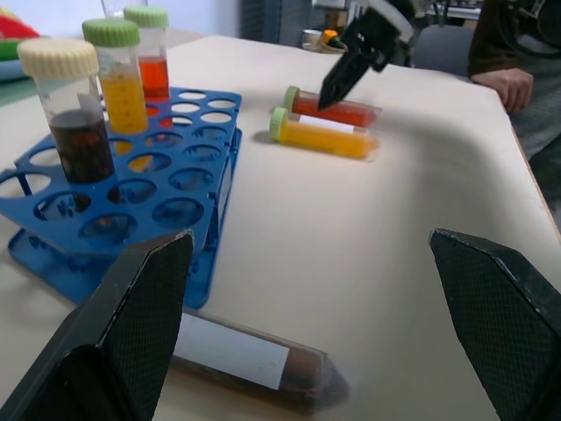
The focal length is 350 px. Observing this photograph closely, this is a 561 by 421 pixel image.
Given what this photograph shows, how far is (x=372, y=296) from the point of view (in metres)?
0.205

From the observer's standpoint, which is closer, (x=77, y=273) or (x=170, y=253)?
(x=170, y=253)

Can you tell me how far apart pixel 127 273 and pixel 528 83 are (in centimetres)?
92.3

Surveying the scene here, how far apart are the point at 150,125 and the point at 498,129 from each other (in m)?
0.433

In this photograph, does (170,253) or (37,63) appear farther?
(37,63)

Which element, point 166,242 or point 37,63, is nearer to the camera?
point 166,242

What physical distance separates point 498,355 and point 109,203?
0.189 meters

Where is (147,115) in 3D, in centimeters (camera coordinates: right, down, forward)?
(-11.3, -8.2, 29.4)

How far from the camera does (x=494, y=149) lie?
0.399 metres

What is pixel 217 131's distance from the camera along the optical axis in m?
0.282

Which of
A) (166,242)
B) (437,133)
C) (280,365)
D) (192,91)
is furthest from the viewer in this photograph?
(437,133)

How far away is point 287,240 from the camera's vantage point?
242 millimetres

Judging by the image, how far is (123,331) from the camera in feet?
0.201

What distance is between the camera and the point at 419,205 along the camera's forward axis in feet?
0.952

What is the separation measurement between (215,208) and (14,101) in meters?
0.356

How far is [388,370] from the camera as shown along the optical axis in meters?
0.167

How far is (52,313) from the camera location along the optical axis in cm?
18.1

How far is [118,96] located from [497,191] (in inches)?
13.13

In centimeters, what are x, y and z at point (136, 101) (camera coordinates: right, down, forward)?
(-10.7, -8.2, 25.5)

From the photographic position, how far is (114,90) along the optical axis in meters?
0.243

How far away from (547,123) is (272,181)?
851mm

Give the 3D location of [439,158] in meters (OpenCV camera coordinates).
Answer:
(0.170, -0.057, 0.367)

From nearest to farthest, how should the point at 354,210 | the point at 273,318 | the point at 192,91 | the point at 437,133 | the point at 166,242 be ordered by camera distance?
the point at 166,242 < the point at 273,318 < the point at 354,210 < the point at 192,91 < the point at 437,133
